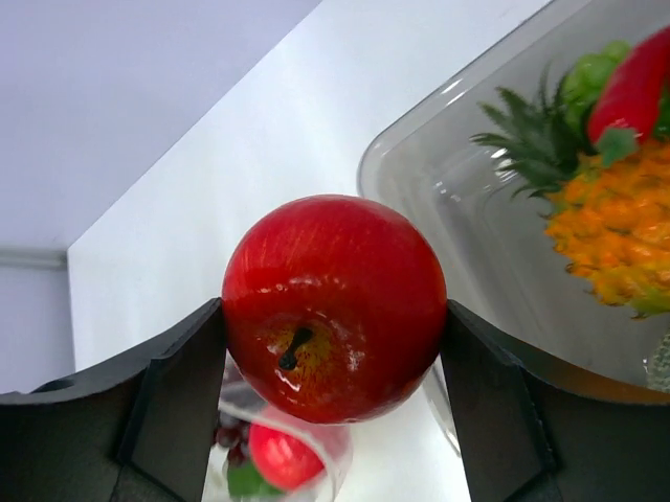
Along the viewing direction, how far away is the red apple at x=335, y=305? The red apple at x=335, y=305 is at a depth of 11.0 cm.
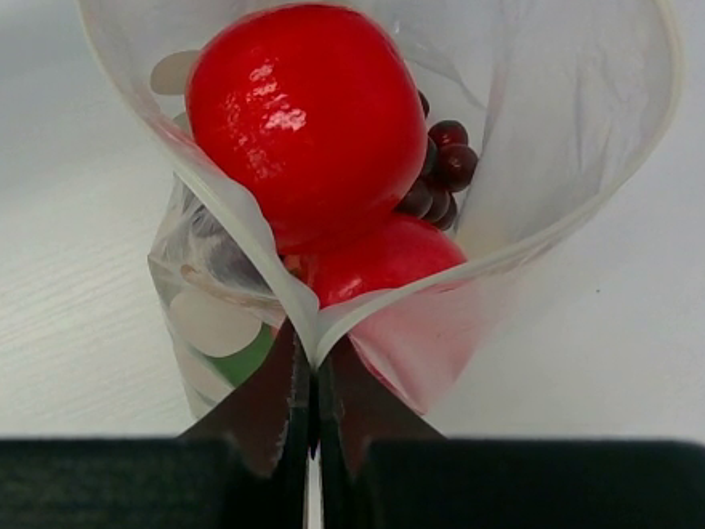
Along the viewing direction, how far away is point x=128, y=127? Point x=128, y=127 is at a depth of 37.6 cm.
